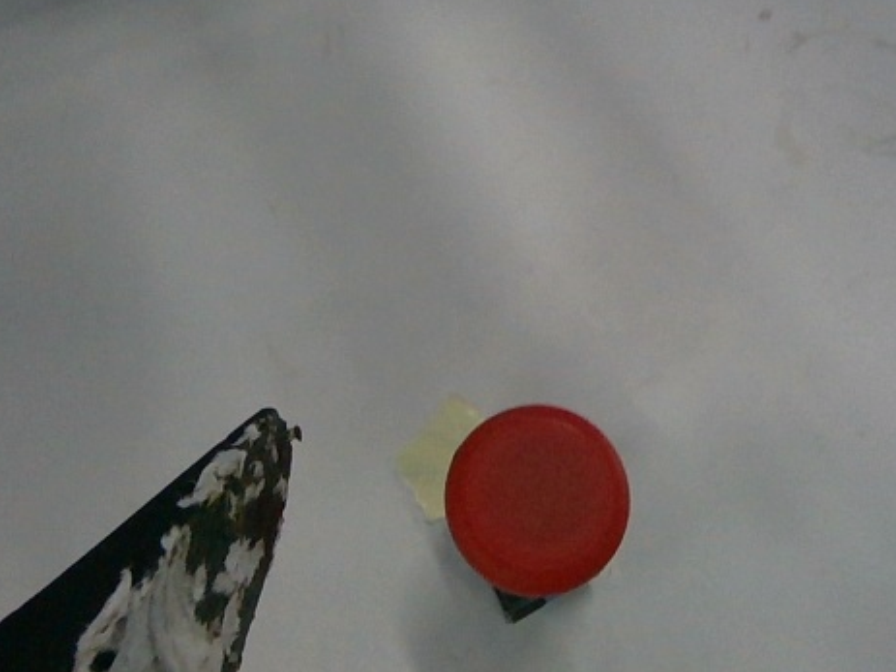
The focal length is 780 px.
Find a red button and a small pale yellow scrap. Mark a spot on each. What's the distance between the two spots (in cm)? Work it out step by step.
Red button: at (535, 498), depth ≈ 15.7 cm
Small pale yellow scrap: at (428, 454), depth ≈ 23.1 cm
Gap in the image plane ≈ 3.4 cm
Depth gap = 23.1 − 15.7 = 7.4 cm
Distance = √(gap in the image plane² + depth gap²) = √(3.4² + 7.4²) = 8.1 cm
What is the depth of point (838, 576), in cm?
21.8
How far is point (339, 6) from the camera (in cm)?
31.5
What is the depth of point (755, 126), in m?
0.29
